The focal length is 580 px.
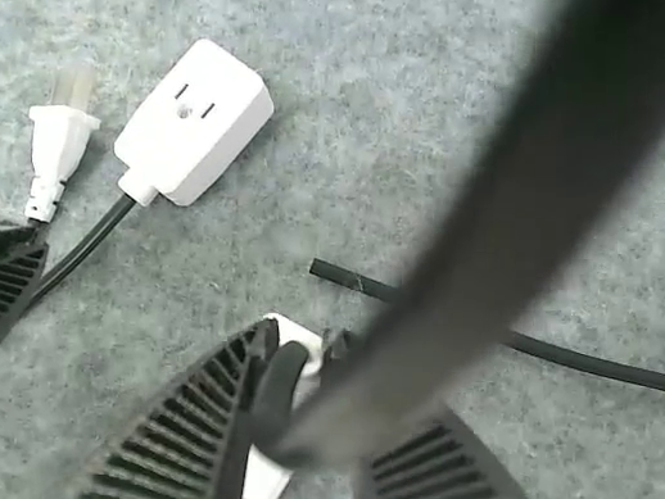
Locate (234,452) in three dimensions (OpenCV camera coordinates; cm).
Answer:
(-1.6, 3.3, 9.5)

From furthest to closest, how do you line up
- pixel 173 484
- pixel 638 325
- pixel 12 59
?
pixel 12 59 → pixel 638 325 → pixel 173 484

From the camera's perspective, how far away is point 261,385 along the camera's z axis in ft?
0.366

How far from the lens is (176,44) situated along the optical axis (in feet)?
0.854

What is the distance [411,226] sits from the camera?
0.219 m

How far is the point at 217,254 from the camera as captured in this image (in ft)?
0.706

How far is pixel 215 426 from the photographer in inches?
3.80

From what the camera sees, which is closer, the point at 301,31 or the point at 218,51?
the point at 218,51

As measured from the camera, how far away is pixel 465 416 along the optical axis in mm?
187

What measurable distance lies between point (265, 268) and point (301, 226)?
0.022 meters

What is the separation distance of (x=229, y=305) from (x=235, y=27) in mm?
133

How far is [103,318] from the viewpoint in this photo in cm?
20.5

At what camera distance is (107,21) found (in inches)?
10.47

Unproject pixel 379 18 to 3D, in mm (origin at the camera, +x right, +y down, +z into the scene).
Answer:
(21, -105, 264)

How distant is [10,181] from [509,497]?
221 millimetres

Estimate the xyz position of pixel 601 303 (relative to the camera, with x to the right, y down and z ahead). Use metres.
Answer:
(0.090, 0.018, 0.197)

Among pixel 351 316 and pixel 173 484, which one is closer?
pixel 173 484

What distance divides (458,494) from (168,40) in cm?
23.8

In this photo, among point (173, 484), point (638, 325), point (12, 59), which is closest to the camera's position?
point (173, 484)

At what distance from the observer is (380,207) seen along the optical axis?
223 millimetres

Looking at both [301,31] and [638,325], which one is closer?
[638,325]

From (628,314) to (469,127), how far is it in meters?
0.092

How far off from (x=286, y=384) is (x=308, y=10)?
0.668 feet
